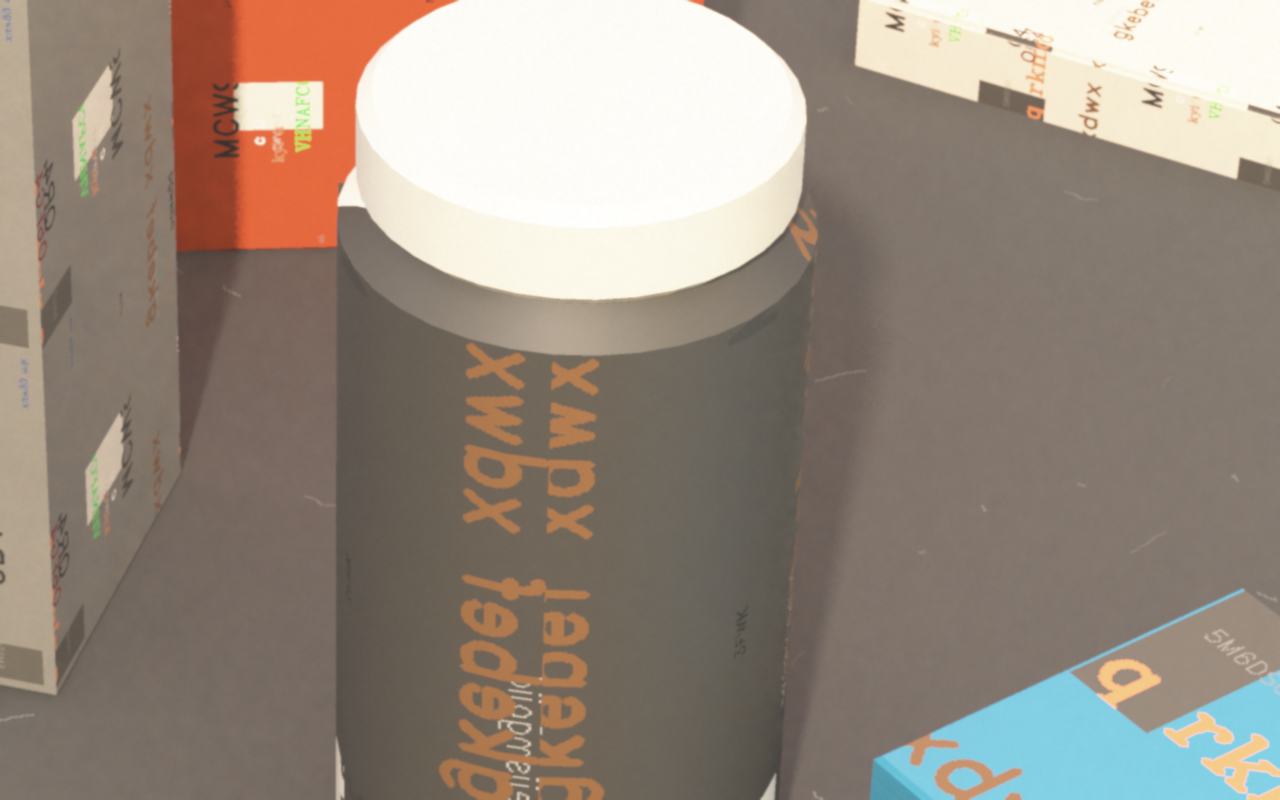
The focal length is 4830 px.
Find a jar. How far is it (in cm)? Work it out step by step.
Position in the image: (570, 406)
Edge pixels: (336, 400), (805, 400)
Apparent size = 805 − 336 = 469 px
True size ≈ 6.3 cm
Distance from the camera = focal length × true size / apparent size = 4830 × 6.3 / 469 = 64.9 cm
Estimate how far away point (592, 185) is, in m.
0.616
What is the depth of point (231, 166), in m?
0.830
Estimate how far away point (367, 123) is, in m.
0.628
